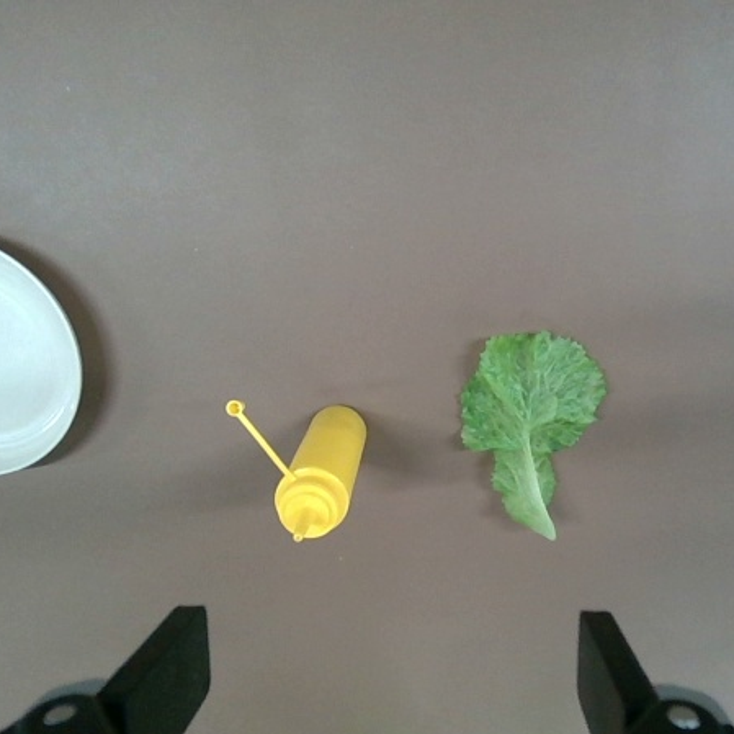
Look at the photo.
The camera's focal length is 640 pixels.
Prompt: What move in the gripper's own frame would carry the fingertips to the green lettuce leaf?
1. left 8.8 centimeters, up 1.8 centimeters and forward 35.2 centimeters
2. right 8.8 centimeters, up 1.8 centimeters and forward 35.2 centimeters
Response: 2.

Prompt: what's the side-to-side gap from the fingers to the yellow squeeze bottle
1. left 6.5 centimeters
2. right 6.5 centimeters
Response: 1.

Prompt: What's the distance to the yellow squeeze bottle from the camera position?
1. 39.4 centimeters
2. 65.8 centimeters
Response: 1.

